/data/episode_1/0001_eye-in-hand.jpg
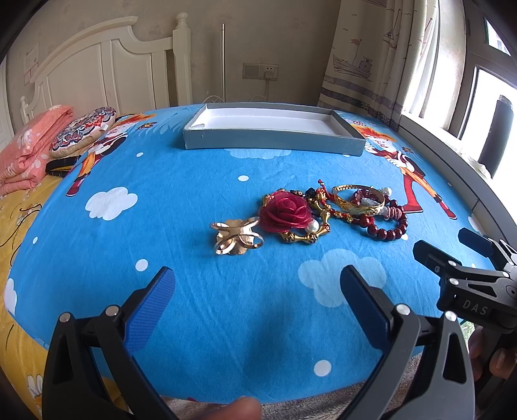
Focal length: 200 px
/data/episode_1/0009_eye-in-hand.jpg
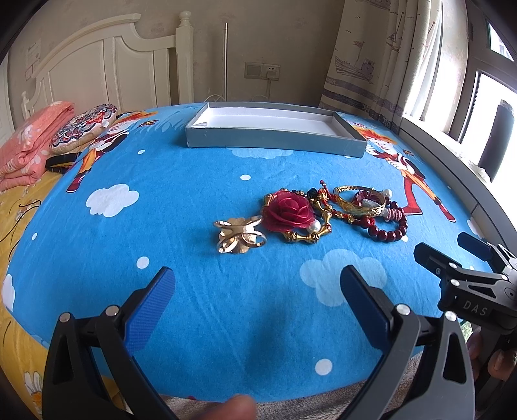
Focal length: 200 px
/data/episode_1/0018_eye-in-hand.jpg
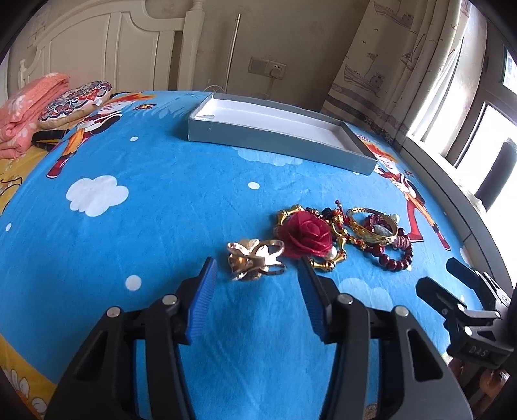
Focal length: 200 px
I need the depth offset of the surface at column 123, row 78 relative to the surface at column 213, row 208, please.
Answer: 19.5 inches.
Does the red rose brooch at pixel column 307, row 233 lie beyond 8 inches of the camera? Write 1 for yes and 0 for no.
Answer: 0
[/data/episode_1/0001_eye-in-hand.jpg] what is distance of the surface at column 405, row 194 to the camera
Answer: 9.4 inches.
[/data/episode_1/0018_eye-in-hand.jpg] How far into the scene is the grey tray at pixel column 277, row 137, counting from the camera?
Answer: 9.7 inches.
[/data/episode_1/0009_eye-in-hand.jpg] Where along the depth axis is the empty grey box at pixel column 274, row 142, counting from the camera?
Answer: 11.1 inches.
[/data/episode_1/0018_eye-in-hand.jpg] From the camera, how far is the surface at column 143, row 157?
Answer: 8.2 inches.
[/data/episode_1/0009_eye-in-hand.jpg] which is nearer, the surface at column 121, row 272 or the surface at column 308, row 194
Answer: The surface at column 121, row 272.
